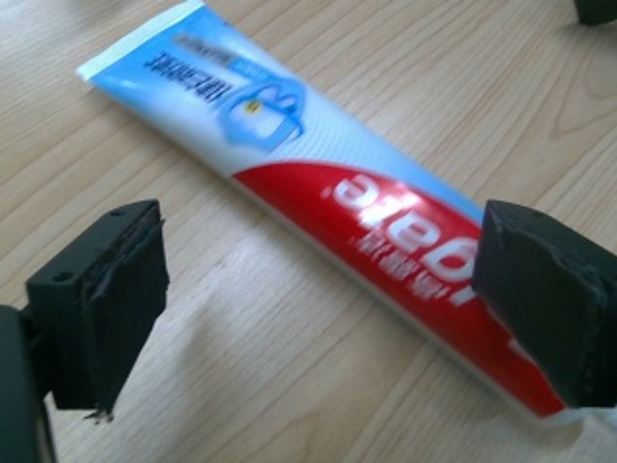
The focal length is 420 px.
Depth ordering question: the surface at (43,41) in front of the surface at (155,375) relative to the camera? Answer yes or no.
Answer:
No
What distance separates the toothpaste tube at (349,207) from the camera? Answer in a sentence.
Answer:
From the lens, the toothpaste tube at (349,207) is about 4.8 inches away.
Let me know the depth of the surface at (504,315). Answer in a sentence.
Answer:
The distance from the camera to the surface at (504,315) is 3.4 inches.
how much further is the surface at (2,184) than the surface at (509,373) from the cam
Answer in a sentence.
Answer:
In this image, the surface at (2,184) is behind the surface at (509,373) by roughly 1.7 inches.
